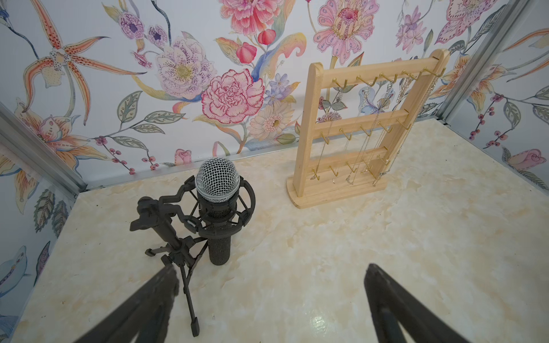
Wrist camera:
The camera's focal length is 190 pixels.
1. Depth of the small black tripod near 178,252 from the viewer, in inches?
11.5 in
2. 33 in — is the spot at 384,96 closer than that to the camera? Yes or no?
Yes
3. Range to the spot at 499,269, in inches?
14.1 in
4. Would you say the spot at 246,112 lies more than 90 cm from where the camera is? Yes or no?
No
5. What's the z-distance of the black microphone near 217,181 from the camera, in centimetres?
21.3 cm
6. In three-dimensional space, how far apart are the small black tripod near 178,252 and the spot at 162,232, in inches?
2.2 in
